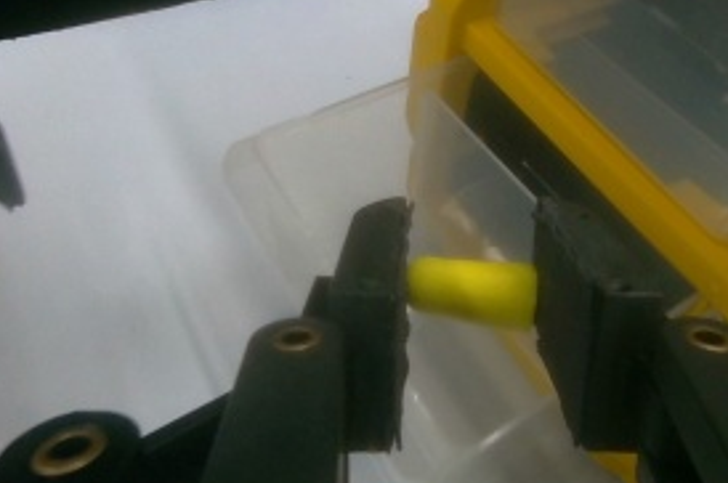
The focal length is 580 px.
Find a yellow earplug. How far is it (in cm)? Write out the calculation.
Position in the image: (474, 290)
Edges: (469, 319), (474, 258)
Size in the image = sqrt((474 - 469)^2 + (319 - 258)^2) = 61 px
True size ≈ 1.1 cm
Depth = focal length * true size / size in the image = 580 * 1.1 / 61 = 10.5 cm
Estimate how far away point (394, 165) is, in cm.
22.7
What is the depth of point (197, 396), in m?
0.233
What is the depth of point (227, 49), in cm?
37.0
